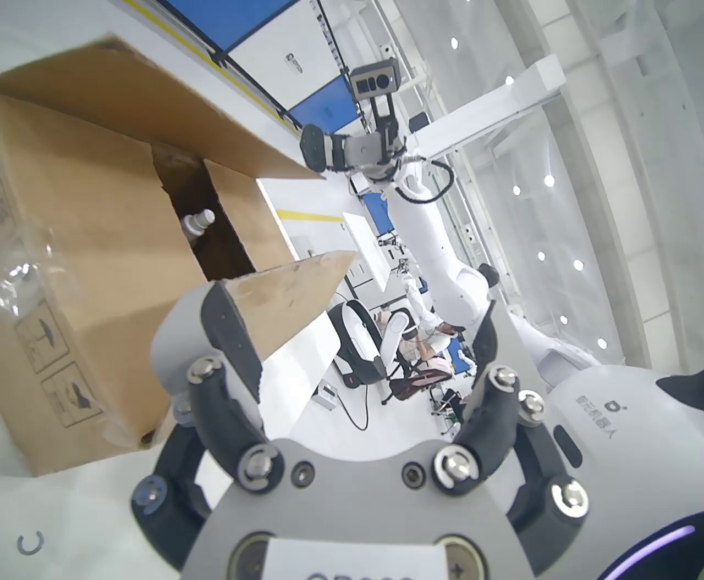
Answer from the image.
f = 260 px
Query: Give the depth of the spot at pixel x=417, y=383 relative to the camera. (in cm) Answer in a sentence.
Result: The camera is separated from the spot at pixel x=417, y=383 by 279.0 centimetres.
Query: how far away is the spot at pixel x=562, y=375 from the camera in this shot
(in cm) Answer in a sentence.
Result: From the viewpoint of this photo, the spot at pixel x=562, y=375 is 48.6 centimetres away.
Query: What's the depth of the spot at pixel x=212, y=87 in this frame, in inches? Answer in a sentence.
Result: From where the picture was taken, the spot at pixel x=212, y=87 is about 86.0 inches away.
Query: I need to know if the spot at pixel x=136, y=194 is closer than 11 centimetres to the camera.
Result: No
